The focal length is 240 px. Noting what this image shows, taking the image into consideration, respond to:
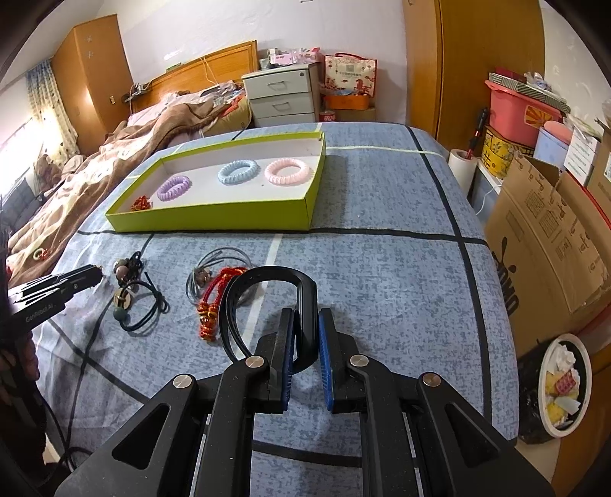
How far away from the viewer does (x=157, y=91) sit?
4.752ft

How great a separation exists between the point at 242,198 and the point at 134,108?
2.536 m

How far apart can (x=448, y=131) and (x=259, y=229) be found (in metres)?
1.023

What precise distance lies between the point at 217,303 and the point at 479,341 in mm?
177

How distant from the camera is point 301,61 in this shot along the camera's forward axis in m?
1.124

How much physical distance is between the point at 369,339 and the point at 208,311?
0.103 meters

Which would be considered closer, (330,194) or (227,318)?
(227,318)

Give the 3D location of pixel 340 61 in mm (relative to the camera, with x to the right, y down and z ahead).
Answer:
(237, -1266, 1124)

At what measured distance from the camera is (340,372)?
2.79 inches

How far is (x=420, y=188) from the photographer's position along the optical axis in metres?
0.218

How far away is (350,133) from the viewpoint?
12.92 inches

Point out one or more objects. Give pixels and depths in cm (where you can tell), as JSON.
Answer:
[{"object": "blue patterned cloth", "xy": [382, 275], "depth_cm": 15.8}, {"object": "black headband", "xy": [267, 302], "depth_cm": 15.9}, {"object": "bin", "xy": [565, 382]}, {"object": "grey cord bracelet", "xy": [214, 268]}]

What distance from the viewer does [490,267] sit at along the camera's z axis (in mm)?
146

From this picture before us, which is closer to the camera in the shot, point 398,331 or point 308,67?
point 398,331

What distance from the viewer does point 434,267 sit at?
0.155m

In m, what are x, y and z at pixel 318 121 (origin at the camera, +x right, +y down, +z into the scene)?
(0.093, -0.858, 1.310)

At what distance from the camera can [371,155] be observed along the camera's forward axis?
27.5cm

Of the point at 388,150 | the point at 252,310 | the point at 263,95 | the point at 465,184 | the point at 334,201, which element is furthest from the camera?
the point at 263,95
